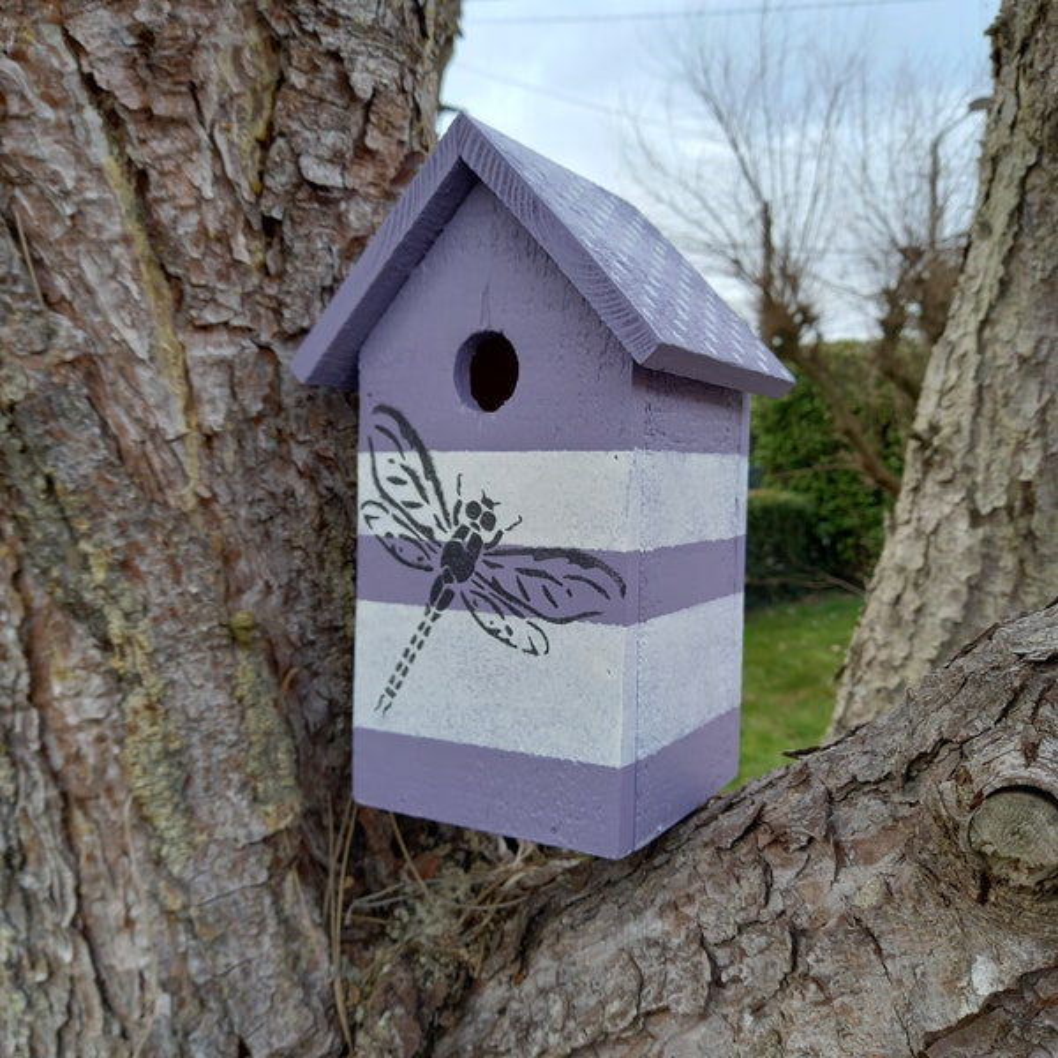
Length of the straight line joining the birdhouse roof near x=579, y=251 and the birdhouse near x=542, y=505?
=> 8.3 centimeters
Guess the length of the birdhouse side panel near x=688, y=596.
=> 15.0 centimeters
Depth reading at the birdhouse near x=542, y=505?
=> 49.0 centimeters
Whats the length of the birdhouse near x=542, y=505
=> 23.9 centimeters
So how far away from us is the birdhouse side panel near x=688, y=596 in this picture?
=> 51.4 centimeters
